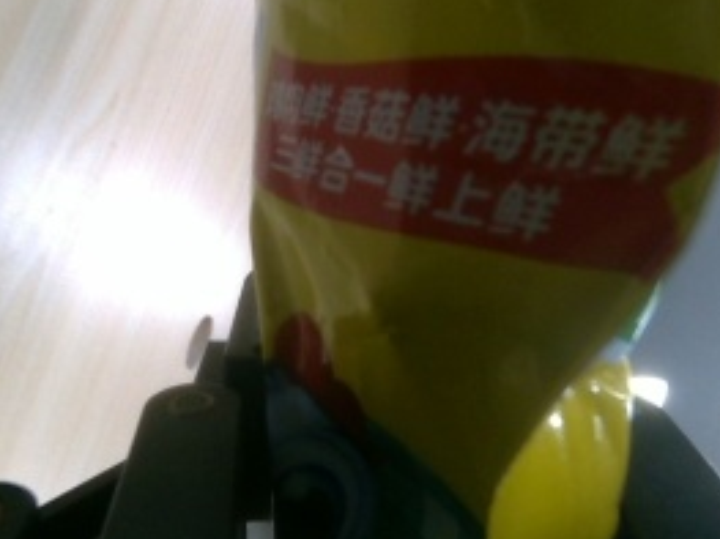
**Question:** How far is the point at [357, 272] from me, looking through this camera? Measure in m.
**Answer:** around 0.064 m

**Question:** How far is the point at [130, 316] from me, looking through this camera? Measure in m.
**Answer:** around 0.391 m

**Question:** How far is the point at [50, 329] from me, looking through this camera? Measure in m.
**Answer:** around 0.298 m

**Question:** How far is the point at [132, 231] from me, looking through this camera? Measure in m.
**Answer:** around 0.356 m

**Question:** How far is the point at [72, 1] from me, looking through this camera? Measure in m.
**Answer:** around 0.239 m

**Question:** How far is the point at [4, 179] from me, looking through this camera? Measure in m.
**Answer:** around 0.231 m

